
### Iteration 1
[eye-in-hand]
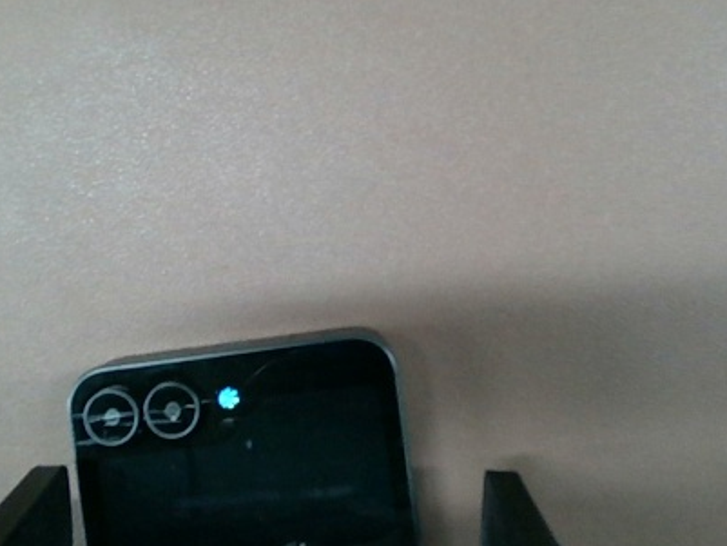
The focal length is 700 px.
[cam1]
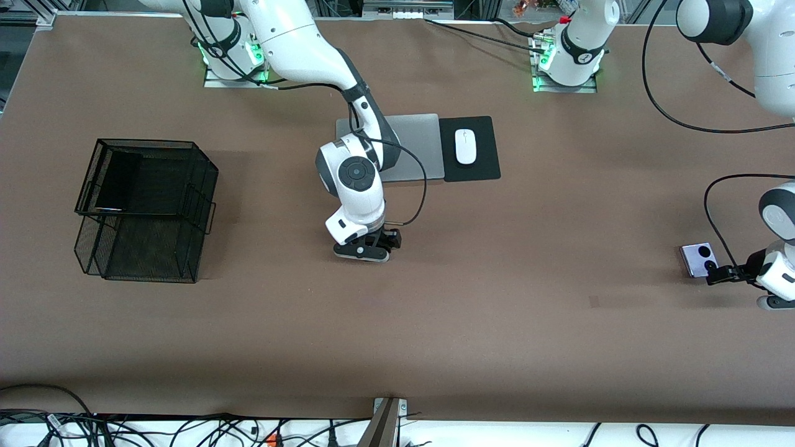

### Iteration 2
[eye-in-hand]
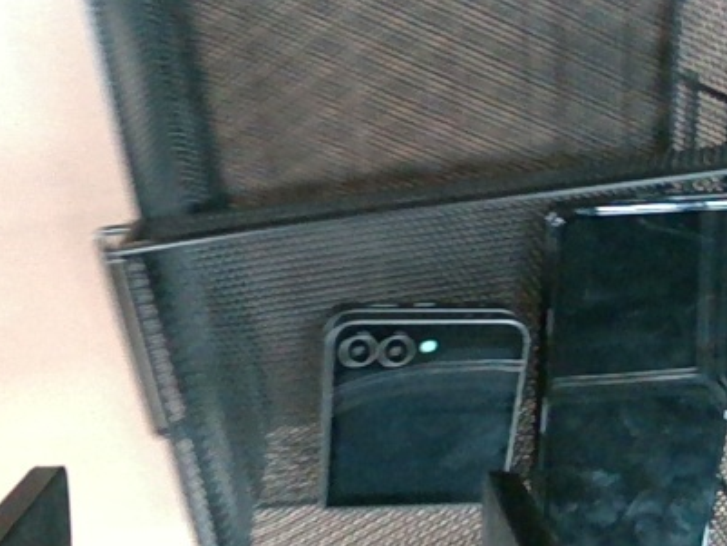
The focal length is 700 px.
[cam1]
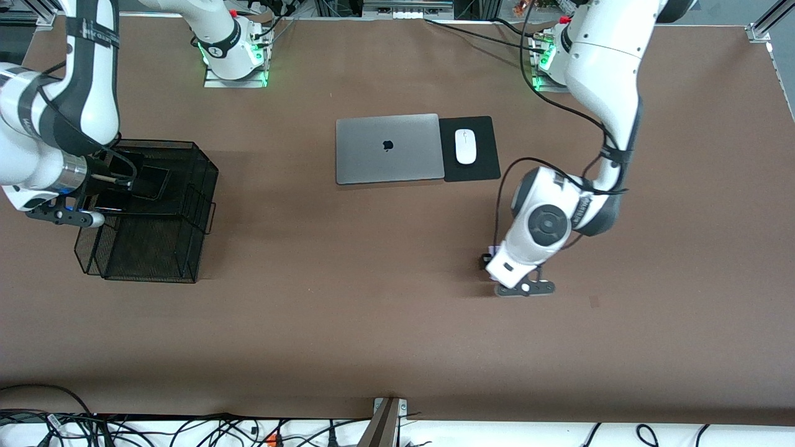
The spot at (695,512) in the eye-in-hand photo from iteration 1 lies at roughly 16.9 centimetres from the camera.
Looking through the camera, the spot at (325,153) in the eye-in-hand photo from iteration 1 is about 16.5 centimetres away.
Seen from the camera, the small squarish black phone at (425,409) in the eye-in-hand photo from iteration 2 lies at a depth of 26.2 centimetres.
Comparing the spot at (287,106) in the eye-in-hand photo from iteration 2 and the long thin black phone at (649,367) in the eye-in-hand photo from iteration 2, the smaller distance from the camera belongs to the long thin black phone at (649,367) in the eye-in-hand photo from iteration 2.
